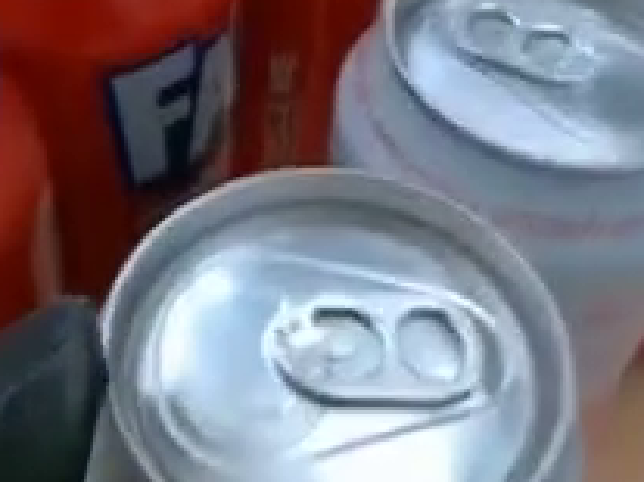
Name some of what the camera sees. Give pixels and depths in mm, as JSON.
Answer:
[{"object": "can tops", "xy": [340, 349], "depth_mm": 116}]

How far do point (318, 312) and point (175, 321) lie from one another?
0.054ft

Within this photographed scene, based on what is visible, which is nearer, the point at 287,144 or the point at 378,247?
the point at 378,247

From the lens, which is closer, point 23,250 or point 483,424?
point 483,424

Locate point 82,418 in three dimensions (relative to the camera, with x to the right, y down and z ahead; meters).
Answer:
(-0.024, 0.018, 0.103)

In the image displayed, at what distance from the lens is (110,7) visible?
0.552ft

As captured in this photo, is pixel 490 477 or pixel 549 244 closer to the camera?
pixel 490 477

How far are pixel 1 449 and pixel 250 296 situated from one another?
4.1 centimetres

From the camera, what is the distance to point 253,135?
0.26 m

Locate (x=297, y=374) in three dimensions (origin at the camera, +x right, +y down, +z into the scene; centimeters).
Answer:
(-0.3, 1.5, 11.3)

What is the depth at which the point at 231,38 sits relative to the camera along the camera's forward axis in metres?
0.20

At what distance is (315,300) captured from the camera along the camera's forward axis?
120mm

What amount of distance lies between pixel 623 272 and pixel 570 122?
24 mm

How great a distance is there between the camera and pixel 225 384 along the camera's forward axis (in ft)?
0.37

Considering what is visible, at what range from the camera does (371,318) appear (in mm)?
119

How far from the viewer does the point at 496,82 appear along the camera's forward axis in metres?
0.15

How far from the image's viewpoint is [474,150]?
0.15 metres

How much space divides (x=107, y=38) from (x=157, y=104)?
0.062ft
